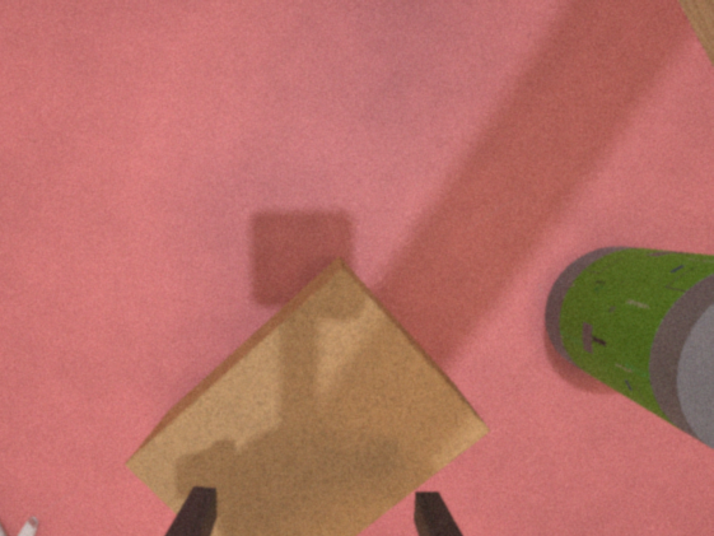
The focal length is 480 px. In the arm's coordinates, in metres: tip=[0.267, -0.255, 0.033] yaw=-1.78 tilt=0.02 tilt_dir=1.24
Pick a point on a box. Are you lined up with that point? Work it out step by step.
Box: pixel (309, 432)
Where the gripper would land: (317, 440)
Gap right in the image ≈ -0.003 m
Gap up in the image ≈ 0.003 m
Image right, in the arm's axes = (cos(yaw), sin(yaw)) = (cos(-1.78), sin(-1.78)) = (-0.208, -0.978)
Image up, in the arm's axes = (-sin(yaw), cos(yaw)) = (0.978, -0.208)
Move = gap right × image right + gap up × image up = -0.003 × (-0.208, -0.978) + 0.003 × (0.978, -0.208) = (0.004, 0.002) m
New position = tip + move = (0.267, -0.255) + (0.004, 0.002) = (0.271, -0.253) m
Distance to move = √(0.004² + 0.002²) = 0.004 m
Lined up (within 0.02 m)? 0.004 < 0.02, so yes
